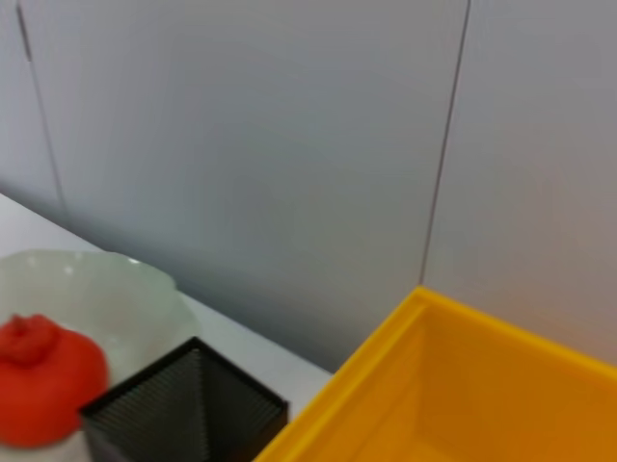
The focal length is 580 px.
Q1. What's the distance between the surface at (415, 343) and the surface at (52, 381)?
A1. approx. 22.7 cm

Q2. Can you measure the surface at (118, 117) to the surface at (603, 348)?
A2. approx. 40.4 cm

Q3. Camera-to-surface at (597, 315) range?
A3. approx. 33.8 cm

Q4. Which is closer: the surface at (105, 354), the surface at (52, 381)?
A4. the surface at (52, 381)

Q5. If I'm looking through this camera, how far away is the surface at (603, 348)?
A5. approx. 34.5 cm

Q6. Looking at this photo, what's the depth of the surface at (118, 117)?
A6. approx. 49.9 cm

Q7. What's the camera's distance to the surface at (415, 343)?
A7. approx. 34.0 cm

